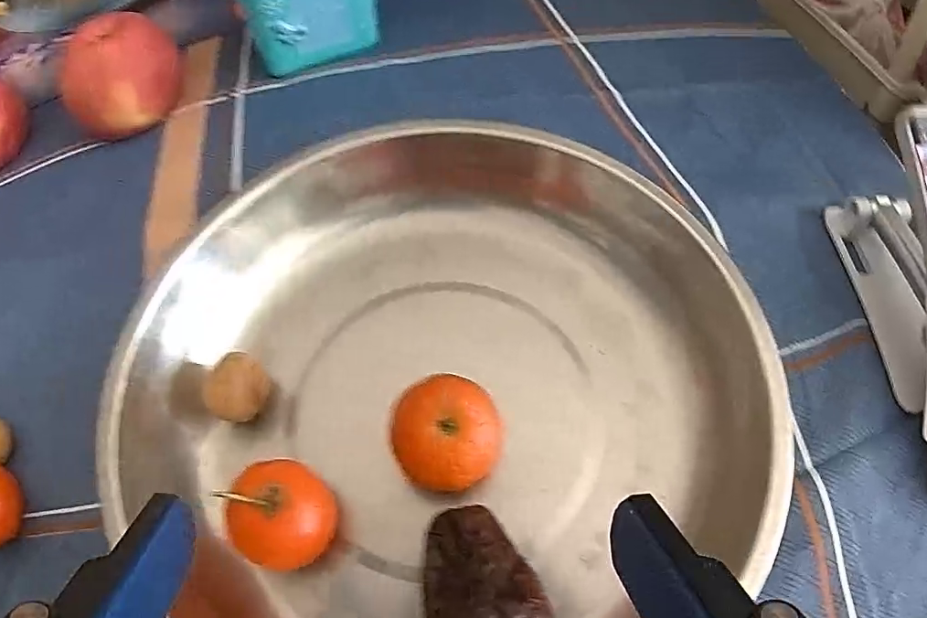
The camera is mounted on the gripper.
Imagine looking back at the camera from the far side of the scene. Would the dark brown fruit located at [484, 597] be on your right or left compared to the small tan fruit located at [238, 388]?
left

If the photo were rotated 180 degrees, which side of the dark brown fruit located at [484, 597] would the small tan fruit located at [238, 388] be on, right or left?
right

